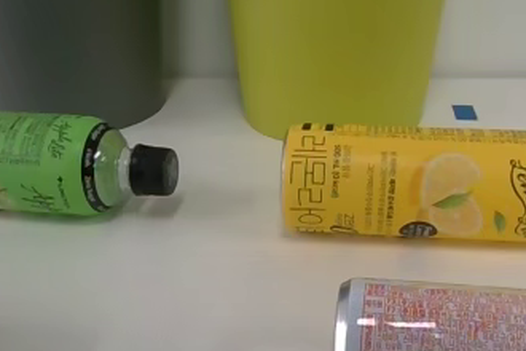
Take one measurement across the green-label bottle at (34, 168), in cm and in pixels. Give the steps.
Actual span ≈ 6.3 cm
Endpoints: (32, 215), (37, 114)
Apparent span = √((37 - 32)² + (215 - 114)²) = 101 px
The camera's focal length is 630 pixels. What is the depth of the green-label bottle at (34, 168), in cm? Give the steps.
Distance from the camera = focal length · actual span / apparent span = 630 · 6.3 / 101 = 39.3 cm
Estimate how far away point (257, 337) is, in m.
0.303
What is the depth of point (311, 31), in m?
0.450
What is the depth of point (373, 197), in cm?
34.5
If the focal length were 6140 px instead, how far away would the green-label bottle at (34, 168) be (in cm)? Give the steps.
Distance from the camera = focal length · actual span / apparent span = 6140 · 6.3 / 101 = 383.0 cm
